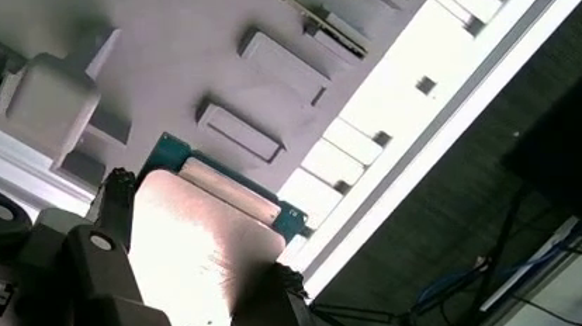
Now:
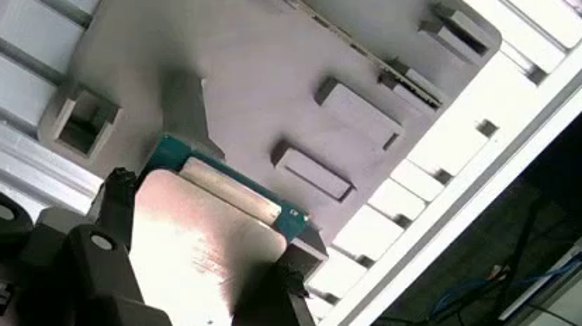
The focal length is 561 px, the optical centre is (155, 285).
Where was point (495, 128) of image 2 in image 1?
[433, 84]
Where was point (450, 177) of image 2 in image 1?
[389, 139]
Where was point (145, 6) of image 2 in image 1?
out of view
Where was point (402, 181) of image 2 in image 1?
[338, 143]
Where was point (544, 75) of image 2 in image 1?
[482, 25]
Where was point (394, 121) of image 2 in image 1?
[321, 74]
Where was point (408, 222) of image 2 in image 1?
[347, 188]
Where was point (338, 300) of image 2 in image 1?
hidden
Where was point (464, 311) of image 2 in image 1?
[447, 303]
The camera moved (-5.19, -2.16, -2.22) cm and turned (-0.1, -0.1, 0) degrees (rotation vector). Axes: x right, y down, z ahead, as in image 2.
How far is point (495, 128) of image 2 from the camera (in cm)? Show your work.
In image 1: (433, 84)
Lens distortion: small
With the camera's turn undone = (433, 84) rotated by (0.1, 0.1, 0) degrees = (434, 83)
Shift in x = 434 - 495 = -61 px
Pixels from centre = 434 - 155 = 279 px
Depth = (focal length · move right - pixels from centre · move ahead) / shift = (561 · (-5.19) - 279 · (-2.22)) / (-61) = (-2911.59 - (-619.38)) / (-61) = -2292.21 / (-61) = 37.6 cm
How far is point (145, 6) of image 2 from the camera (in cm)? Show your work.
In image 1: out of view, so can't triangulate
Estimated depth ≈ 32.8 cm
